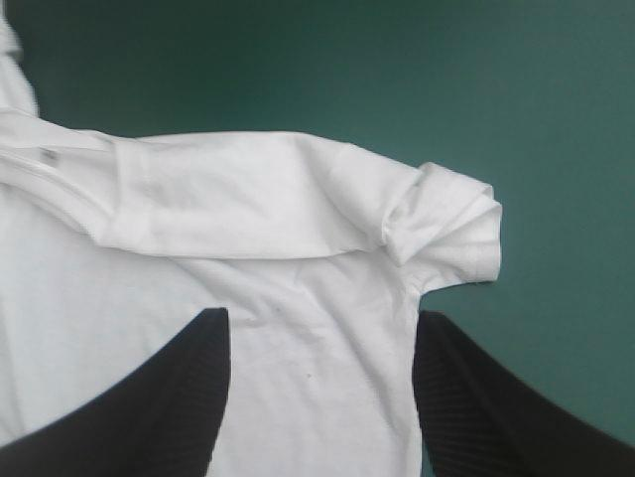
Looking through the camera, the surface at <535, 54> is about 398mm away.
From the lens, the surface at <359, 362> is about 359mm away.
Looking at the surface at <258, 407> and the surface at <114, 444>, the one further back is the surface at <258, 407>.
